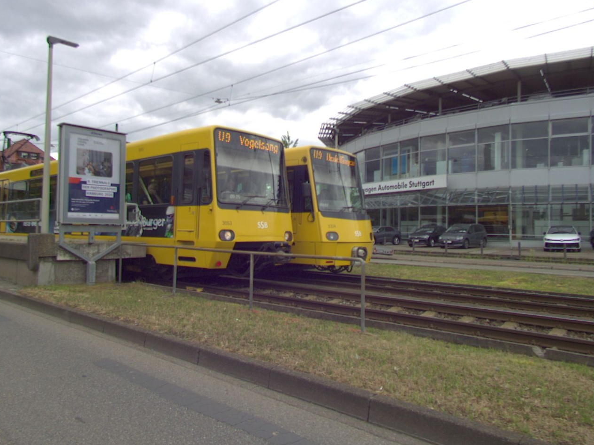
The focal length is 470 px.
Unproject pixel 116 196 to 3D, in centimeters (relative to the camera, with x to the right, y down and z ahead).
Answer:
(-394, -55, 993)

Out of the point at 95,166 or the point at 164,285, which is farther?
the point at 164,285

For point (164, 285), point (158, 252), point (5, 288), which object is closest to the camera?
point (5, 288)

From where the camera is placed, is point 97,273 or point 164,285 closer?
point 97,273

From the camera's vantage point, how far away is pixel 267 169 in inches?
447

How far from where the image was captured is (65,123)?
9.20 meters

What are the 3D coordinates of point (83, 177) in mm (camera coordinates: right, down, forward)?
(-4423, -915, 9340)

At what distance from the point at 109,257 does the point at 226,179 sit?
344 centimetres

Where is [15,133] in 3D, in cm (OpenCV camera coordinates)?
(-1275, -390, 2017)

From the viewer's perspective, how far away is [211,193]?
1124 centimetres

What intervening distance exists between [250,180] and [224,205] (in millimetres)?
2441

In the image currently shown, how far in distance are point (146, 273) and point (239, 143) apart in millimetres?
4066

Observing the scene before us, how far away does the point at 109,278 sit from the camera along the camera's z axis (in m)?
10.0

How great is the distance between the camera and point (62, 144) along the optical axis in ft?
29.8

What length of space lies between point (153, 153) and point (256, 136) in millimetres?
2479

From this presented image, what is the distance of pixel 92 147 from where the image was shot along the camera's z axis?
953cm

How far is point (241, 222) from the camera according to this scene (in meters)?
10.1

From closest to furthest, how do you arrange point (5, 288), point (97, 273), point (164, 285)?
point (5, 288)
point (97, 273)
point (164, 285)

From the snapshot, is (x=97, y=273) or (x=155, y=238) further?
(x=155, y=238)

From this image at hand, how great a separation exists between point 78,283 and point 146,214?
225cm

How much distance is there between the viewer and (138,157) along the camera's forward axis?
36.7ft

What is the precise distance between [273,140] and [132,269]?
4.71 metres

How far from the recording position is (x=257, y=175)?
12089 millimetres
